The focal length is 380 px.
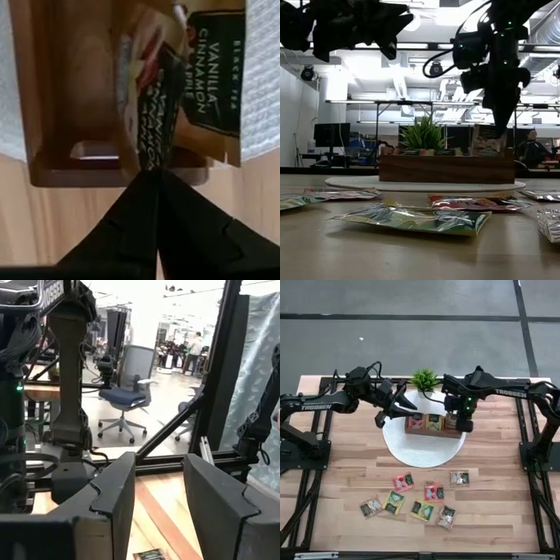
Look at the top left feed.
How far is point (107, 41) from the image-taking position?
178 millimetres

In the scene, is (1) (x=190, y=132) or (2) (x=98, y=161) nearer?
(1) (x=190, y=132)

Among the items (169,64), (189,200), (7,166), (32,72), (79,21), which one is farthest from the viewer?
(7,166)

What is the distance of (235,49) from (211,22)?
0.035 ft

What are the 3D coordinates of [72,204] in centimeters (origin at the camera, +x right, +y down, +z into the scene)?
(-3.9, 3.7, 21.9)

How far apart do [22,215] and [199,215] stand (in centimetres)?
16.7

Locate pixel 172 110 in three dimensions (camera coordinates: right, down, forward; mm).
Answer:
(9, -9, 108)

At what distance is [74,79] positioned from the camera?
185 mm

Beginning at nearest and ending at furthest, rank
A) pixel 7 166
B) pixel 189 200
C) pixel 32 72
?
pixel 189 200
pixel 32 72
pixel 7 166

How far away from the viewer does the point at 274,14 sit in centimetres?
18.5

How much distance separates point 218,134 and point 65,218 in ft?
0.43

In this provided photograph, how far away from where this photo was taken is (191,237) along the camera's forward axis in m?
0.07

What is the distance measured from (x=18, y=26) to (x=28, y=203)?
11.4 centimetres

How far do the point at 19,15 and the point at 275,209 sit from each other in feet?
0.56

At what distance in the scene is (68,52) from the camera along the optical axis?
0.589 ft

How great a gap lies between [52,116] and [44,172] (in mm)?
33

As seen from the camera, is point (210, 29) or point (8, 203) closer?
point (210, 29)

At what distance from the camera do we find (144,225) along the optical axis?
2.84 inches

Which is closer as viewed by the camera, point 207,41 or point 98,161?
point 207,41

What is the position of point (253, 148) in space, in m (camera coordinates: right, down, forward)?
(0.061, 0.005, 0.206)

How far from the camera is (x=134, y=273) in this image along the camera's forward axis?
0.04m

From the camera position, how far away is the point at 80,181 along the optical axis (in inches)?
5.66

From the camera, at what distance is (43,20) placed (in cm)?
15.2
